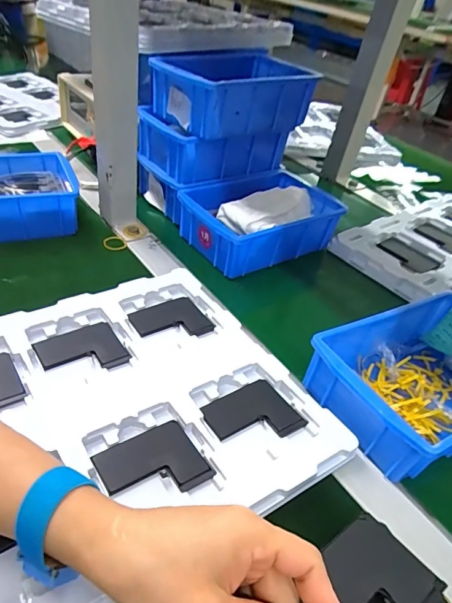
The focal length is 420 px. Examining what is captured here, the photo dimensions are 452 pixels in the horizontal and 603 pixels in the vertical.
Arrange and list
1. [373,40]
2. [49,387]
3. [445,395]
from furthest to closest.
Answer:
[373,40] → [445,395] → [49,387]

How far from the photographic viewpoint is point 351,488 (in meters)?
0.34

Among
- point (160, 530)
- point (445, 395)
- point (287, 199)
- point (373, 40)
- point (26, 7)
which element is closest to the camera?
point (160, 530)

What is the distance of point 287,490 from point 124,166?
17.10 inches

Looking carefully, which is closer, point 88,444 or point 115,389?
point 88,444

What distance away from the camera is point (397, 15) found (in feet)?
2.34

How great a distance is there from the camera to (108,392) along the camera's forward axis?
0.35 m

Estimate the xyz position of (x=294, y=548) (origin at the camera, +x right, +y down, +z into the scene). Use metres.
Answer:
(0.034, 0.123, 0.198)

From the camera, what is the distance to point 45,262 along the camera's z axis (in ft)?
1.64

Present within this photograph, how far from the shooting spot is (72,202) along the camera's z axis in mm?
523

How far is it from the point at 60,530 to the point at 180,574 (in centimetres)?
6.5

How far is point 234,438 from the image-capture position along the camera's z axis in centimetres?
34.3

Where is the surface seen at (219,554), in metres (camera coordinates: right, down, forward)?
(-0.003, 0.121, 0.186)

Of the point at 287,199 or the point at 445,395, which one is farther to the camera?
the point at 287,199

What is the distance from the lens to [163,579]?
176 mm

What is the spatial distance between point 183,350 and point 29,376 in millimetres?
146

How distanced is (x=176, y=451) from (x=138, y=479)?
0.127 feet

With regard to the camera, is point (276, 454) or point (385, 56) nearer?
point (276, 454)

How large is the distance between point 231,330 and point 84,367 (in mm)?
157

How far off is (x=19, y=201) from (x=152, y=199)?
218 millimetres

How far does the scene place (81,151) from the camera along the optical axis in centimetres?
71.2

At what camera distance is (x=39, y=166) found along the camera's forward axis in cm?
58.7

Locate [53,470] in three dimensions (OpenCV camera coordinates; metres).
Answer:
(-0.097, 0.095, 0.214)
